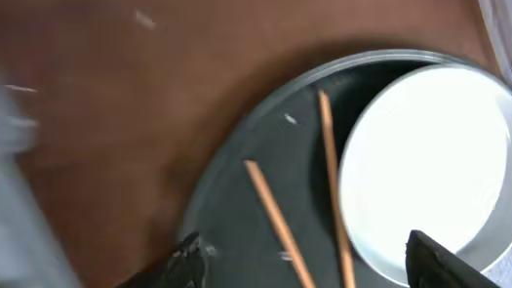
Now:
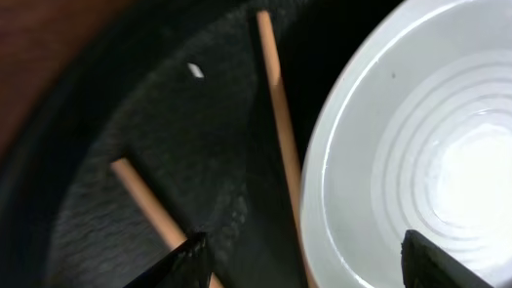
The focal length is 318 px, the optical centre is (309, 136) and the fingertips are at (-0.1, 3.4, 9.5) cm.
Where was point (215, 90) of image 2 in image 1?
[299, 129]
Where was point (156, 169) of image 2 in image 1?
[267, 167]
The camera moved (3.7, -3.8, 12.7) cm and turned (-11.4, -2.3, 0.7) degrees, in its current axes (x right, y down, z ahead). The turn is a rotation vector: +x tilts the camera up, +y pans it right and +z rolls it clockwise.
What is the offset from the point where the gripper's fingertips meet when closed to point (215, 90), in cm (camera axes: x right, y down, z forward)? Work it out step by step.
In image 1: (299, 129)
Lens distortion: small
With the camera's turn undone = (299, 129) rotated by (11.4, 2.3, -0.7) degrees = (311, 65)
Disparity in x = 311 - 215 = 96 px
Pixels from centre = 311 - 309 = 2 px
Depth = (focal length * move right - pixels from centre * move ahead) / disparity = (318 * 3.7 - 2 * 12.7) / 96 = (1176.6 - 25.4) / 96 = 1151.2 / 96 = 12.0 cm
Right of the camera = (x - centre x) * depth / focal length = (215 - 309) * 12.0 / 318 = -3.5 cm
Down from the camera = (y - centre y) * depth / focal length = (90 - 136) * 12.0 / 318 = -1.7 cm
From the fingertips = (right, down, depth) - fingertips = (-3.5, -1.7, 12.0) - (-0.1, 3.4, 9.5) = (-3.4, -5.1, 2.5) cm
If I closed now, would that point be between the fingertips? no
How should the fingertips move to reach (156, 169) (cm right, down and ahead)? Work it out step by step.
In image 1: (267, 167)
Lens distortion: small
With the camera's turn undone = (267, 167) rotated by (11.4, 2.3, -0.7) degrees = (280, 104)
Disparity in x = 280 - 156 = 124 px
Pixels from centre = 280 - 309 = -29 px
Depth = (focal length * move right - pixels from centre * move ahead) / disparity = (318 * 3.7 - (-29) * 12.7) / 124 = (1176.6 - (-368.3)) / 124 = 1544.9 / 124 = 12.5 cm
Right of the camera = (x - centre x) * depth / focal length = (156 - 309) * 12.5 / 318 = -6.0 cm
Down from the camera = (y - centre y) * depth / focal length = (169 - 136) * 12.5 / 318 = 1.3 cm
From the fingertips = (right, down, depth) - fingertips = (-6.0, 1.3, 12.5) - (-0.1, 3.4, 9.5) = (-5.9, -2.1, 3.0) cm
If I closed now, would that point be between the fingertips? no
